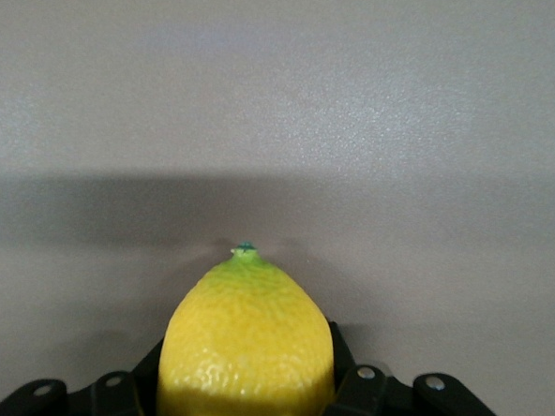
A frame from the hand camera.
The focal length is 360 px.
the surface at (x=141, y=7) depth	14 centimeters
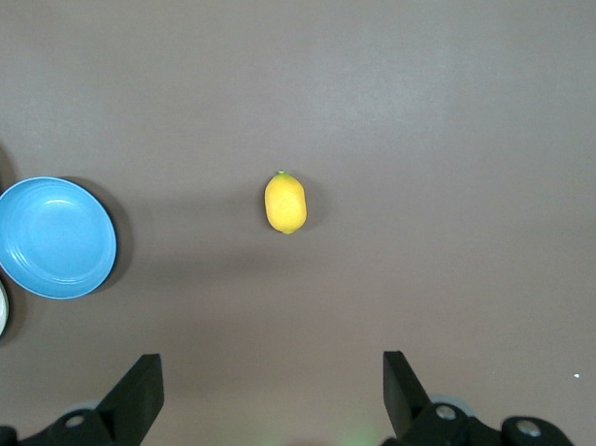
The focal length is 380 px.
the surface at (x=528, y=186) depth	58 centimeters
